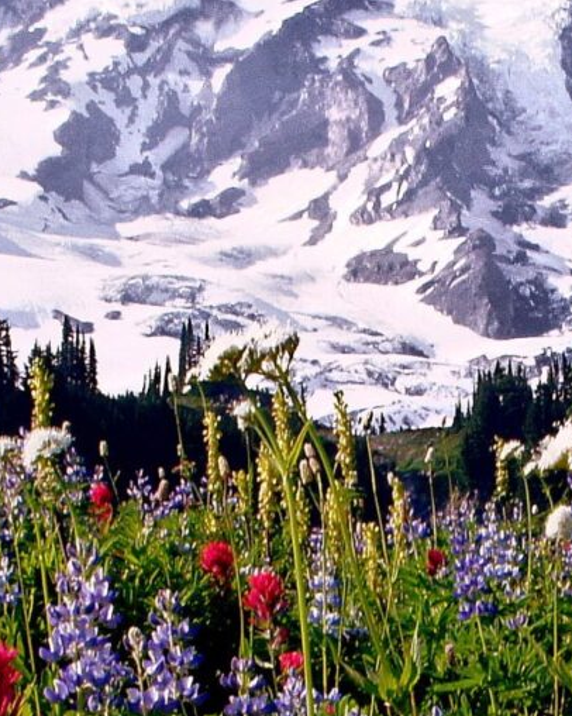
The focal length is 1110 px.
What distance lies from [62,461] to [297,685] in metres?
5.90

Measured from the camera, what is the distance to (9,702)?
8.13ft

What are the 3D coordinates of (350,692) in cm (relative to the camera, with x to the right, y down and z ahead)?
(32, 168, 546)

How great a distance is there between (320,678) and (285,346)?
2840 millimetres

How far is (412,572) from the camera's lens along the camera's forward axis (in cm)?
693

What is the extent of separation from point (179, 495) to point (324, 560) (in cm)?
385

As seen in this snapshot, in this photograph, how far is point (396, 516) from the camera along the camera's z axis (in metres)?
8.05

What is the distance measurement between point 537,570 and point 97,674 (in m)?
4.71

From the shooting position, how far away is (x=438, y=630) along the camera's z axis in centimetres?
580

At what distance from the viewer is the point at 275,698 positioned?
4.74m

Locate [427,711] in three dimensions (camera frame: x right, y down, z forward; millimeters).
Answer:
(617, 1540, 4743)

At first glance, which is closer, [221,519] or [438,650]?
[438,650]

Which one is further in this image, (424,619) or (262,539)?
(262,539)

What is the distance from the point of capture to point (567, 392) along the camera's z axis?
7516cm

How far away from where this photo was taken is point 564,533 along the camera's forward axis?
563cm

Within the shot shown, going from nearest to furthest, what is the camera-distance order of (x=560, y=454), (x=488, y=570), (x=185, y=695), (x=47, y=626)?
(x=560, y=454) → (x=185, y=695) → (x=47, y=626) → (x=488, y=570)

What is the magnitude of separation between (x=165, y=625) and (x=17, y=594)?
159 cm

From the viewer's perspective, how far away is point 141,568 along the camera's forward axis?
6734mm

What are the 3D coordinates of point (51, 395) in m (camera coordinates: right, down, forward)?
(-1.57, 0.26, 7.41)

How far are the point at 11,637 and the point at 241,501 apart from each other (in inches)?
145

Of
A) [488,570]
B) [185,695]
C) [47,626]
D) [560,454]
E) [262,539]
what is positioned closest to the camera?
[560,454]

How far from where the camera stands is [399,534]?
23.5 feet

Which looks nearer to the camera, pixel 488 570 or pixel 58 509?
pixel 488 570
